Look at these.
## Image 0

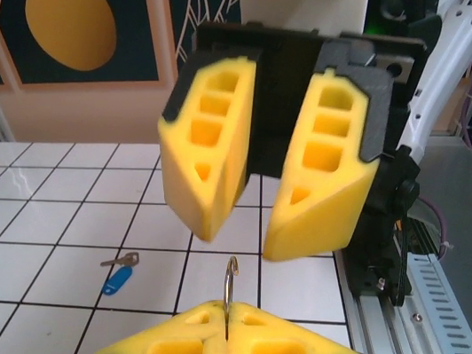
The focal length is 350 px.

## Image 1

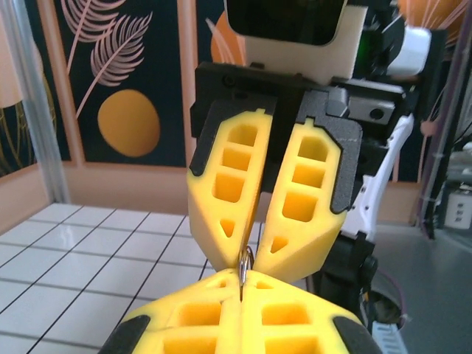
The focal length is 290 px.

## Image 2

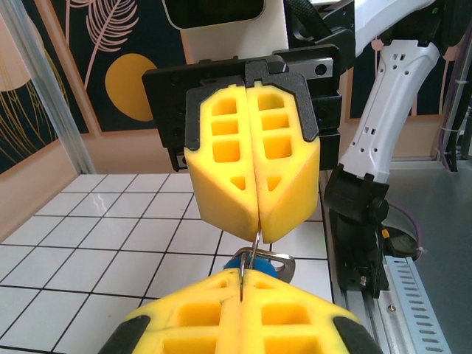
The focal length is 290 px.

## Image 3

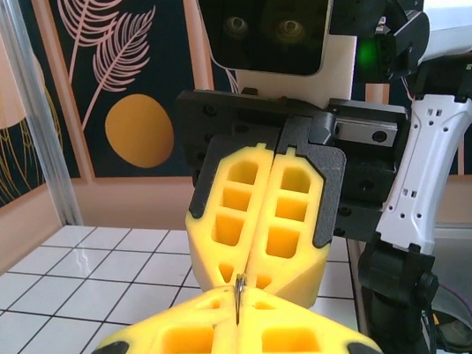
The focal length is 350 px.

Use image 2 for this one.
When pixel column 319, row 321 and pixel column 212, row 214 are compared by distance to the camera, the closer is pixel column 319, row 321.
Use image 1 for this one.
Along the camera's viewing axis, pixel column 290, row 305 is seven centimetres out.
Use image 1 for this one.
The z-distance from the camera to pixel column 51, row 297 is fifty centimetres.
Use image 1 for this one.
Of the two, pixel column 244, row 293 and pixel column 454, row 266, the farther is pixel column 454, row 266.
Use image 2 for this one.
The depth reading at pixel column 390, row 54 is thirty-nine centimetres.
